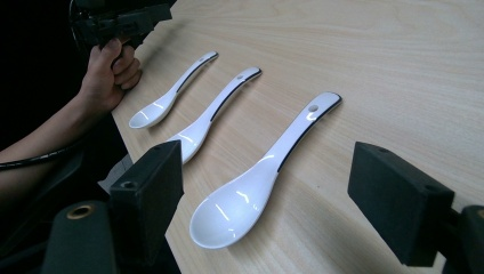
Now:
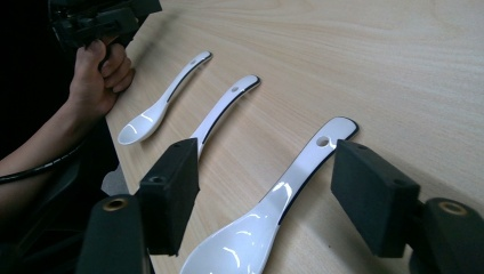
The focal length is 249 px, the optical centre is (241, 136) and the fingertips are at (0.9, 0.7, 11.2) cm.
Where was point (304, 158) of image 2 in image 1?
[296, 124]
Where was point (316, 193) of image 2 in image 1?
[307, 149]
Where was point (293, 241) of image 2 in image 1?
[289, 187]
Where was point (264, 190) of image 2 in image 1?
[263, 153]
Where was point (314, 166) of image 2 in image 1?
[304, 128]
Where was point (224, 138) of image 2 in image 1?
[229, 118]
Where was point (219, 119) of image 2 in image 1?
[225, 102]
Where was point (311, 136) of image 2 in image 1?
[302, 108]
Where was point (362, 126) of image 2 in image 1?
[345, 97]
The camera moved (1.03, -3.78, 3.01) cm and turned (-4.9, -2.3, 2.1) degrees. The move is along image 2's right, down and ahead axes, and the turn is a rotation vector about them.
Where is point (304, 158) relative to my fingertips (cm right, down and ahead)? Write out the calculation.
Match in image 1: (296, 124)
Lens distortion: small
Without the rotation = (296, 124) rotated by (4.9, 2.3, -2.1) degrees = (306, 100)
Disparity in y = 100 - 158 = -58 px
Pixels from centre = 100 - 136 = -36 px
Depth = (focal length · move down - pixels from centre · move ahead) / disparity = (249 · (-3.78) - (-36) · 3.01) / (-58) = (-941.22 - (-108.36)) / (-58) = -832.86 / (-58) = 14.4 cm
Right of the camera = (x - centre x) · depth / focal length = (304 - 241) · 14.4 / 249 = 3.6 cm
Down from the camera = (y - centre y) · depth / focal length = (158 - 136) · 14.4 / 249 = 1.3 cm
Offset = (right, down, depth) - fingertips = (3.6, 1.3, 14.4) - (0.9, 0.7, 11.2) = (2.7, 0.6, 3.2) cm
Between the fingers? no
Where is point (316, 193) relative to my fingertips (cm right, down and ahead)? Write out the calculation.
Match in image 1: (307, 149)
Lens distortion: small
Without the rotation = (307, 149) rotated by (4.9, 2.3, -2.1) degrees = (318, 125)
Disparity in y = 125 - 193 = -68 px
Pixels from centre = 125 - 136 = -11 px
Depth = (focal length · move down - pixels from centre · move ahead) / disparity = (249 · (-3.78) - (-11) · 3.01) / (-68) = (-941.22 - (-33.11)) / (-68) = -908.11 / (-68) = 13.4 cm
Right of the camera = (x - centre x) · depth / focal length = (316 - 241) · 13.4 / 249 = 4.0 cm
Down from the camera = (y - centre y) · depth / focal length = (193 - 136) · 13.4 / 249 = 3.1 cm
Offset = (right, down, depth) - fingertips = (4.0, 3.1, 13.4) - (0.9, 0.7, 11.2) = (3.1, 2.4, 2.2) cm
Between the fingers? no
